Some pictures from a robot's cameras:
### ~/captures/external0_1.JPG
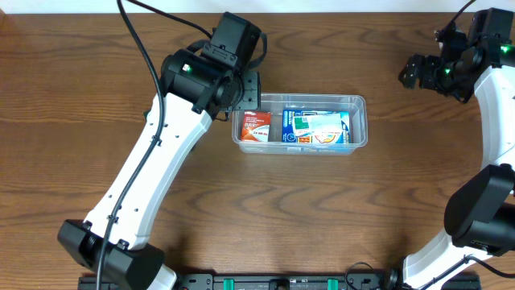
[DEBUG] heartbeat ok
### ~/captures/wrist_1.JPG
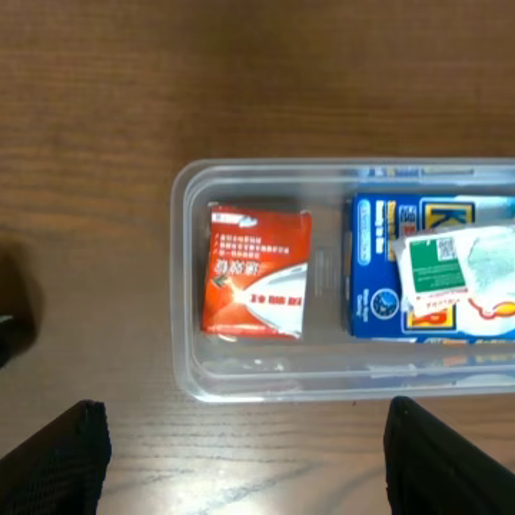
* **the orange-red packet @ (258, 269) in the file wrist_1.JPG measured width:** 2.6 inches.
